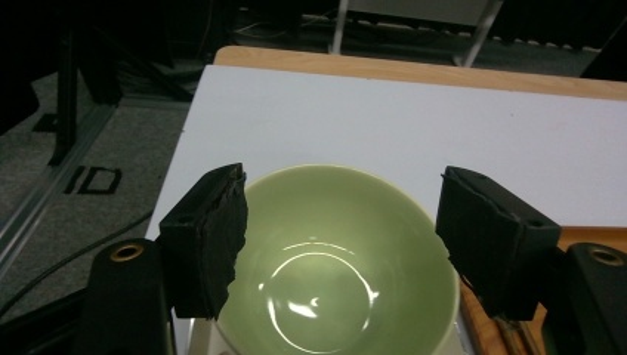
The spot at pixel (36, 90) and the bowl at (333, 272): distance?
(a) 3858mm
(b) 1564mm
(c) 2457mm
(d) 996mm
(b) 1564mm
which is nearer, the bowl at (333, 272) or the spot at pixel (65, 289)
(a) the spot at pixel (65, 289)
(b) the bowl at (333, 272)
(b) the bowl at (333, 272)
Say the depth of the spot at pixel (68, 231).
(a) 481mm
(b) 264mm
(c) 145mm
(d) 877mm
(d) 877mm
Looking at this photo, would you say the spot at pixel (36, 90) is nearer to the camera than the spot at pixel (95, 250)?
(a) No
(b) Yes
(a) No
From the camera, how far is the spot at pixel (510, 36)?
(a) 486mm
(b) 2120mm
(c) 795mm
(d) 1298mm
(b) 2120mm
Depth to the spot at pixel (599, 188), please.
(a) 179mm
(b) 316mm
(b) 316mm
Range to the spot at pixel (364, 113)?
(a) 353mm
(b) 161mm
(a) 353mm
